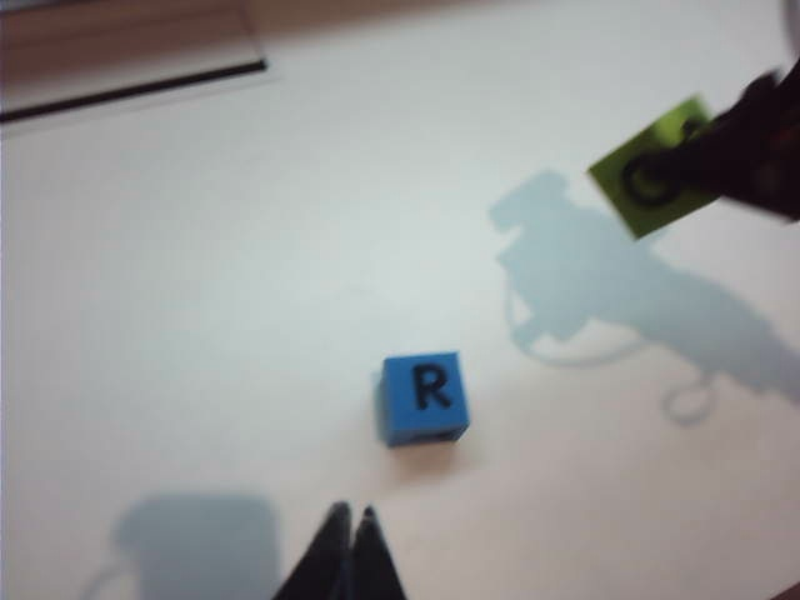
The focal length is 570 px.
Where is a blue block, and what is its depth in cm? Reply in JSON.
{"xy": [423, 390], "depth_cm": 37.0}
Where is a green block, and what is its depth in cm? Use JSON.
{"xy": [665, 134], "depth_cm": 29.8}
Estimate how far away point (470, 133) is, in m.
0.541
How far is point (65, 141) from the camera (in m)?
0.485
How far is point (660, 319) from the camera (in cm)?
46.8
